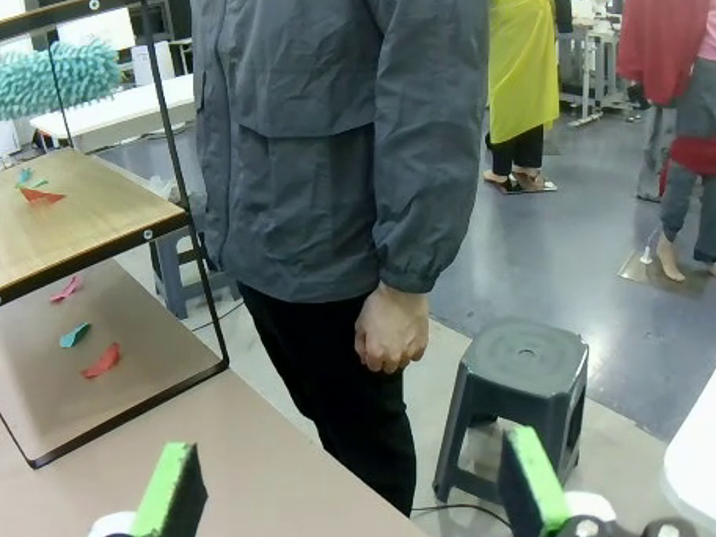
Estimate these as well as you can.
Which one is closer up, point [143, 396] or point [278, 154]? Point [143, 396].
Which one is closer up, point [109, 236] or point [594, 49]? Point [109, 236].
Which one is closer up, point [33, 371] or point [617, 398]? Point [33, 371].
